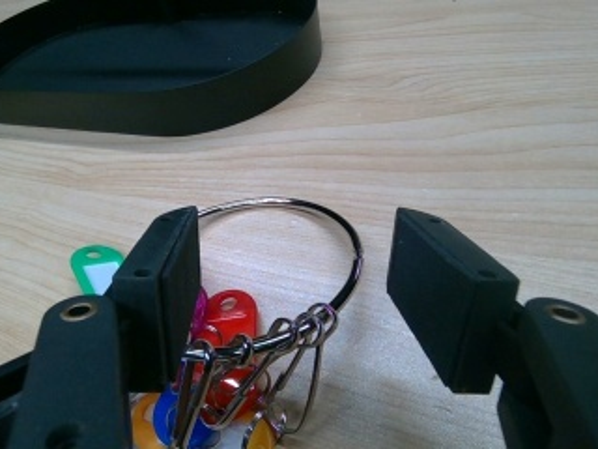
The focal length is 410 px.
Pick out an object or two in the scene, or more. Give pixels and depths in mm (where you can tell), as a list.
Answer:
- tray wall [148,107]: 215 mm
- ring [279,201]

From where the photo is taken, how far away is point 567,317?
0.229 feet

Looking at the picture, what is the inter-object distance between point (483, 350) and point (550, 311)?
0.045 ft

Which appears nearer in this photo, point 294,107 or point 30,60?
point 294,107

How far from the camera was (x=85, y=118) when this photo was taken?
9.38 inches

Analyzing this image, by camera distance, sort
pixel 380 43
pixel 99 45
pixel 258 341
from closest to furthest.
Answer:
pixel 258 341, pixel 380 43, pixel 99 45

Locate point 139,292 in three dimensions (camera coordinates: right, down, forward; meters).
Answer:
(-0.028, 0.012, 0.069)

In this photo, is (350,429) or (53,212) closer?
(350,429)

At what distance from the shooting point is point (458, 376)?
7.9 centimetres

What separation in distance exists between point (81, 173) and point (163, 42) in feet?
0.497

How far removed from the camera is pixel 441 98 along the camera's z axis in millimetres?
212

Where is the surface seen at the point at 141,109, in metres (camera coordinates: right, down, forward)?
(-0.088, -0.064, 0.217)

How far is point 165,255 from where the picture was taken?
77 mm

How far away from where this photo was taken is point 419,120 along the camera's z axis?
20.3 cm

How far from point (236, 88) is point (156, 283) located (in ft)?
0.541

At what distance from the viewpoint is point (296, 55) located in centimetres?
22.5

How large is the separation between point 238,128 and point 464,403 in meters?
0.168

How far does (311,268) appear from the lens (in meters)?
0.156
